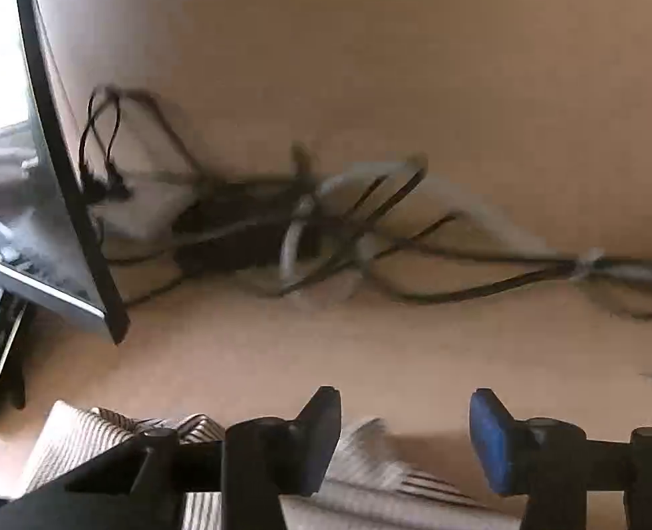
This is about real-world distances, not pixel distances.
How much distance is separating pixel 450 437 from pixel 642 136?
18.6 centimetres

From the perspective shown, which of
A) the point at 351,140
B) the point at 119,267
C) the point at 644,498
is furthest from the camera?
the point at 119,267

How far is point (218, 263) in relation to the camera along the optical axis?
13.83 inches

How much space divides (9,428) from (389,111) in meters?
0.33

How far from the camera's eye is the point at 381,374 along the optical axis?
10.33 inches

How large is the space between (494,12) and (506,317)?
6.62 inches

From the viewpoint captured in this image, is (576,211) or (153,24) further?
(153,24)

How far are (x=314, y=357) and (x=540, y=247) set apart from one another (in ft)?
0.49

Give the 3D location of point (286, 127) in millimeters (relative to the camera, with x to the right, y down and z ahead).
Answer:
(-27, -89, 319)

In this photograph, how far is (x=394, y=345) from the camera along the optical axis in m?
0.28

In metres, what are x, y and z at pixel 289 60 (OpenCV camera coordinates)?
(-0.025, -0.124, 0.287)

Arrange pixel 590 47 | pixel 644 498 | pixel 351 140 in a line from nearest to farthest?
pixel 644 498 < pixel 590 47 < pixel 351 140

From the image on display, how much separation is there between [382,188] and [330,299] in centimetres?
7.7

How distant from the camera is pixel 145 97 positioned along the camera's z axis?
0.36m

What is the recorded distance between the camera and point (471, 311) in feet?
0.92

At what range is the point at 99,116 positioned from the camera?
392 millimetres

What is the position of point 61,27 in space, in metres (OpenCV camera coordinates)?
(-0.229, -0.197, 0.345)

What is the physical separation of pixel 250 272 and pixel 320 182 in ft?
0.27

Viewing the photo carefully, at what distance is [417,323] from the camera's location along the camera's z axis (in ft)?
0.94

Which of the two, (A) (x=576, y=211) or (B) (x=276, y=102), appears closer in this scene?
(A) (x=576, y=211)

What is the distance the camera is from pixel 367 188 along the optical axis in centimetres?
31.2

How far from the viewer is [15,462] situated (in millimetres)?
263

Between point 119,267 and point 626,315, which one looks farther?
point 119,267
